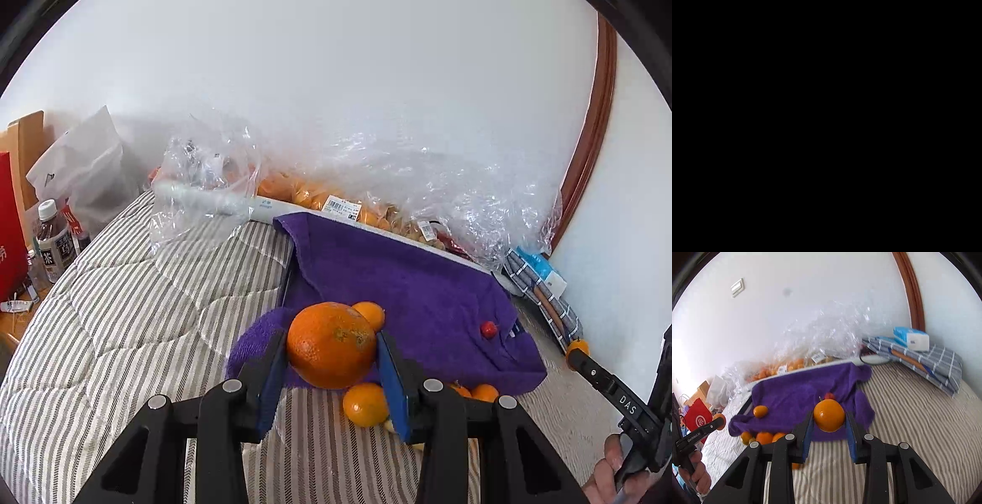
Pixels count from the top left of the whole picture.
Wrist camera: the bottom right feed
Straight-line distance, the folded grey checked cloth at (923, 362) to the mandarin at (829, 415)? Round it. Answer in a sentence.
As the crow flies, the folded grey checked cloth at (923, 362) to the mandarin at (829, 415) is 25 centimeters.
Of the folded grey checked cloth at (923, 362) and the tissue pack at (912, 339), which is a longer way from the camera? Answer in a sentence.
Given the folded grey checked cloth at (923, 362) and the tissue pack at (912, 339), the farther one from the lens is the tissue pack.
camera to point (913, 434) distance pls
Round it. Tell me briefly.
Looking through the camera, point (913, 434) is about 15 centimeters away.
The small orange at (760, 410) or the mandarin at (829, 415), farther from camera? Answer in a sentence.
Between the small orange at (760, 410) and the mandarin at (829, 415), the object deeper in the scene is the small orange.
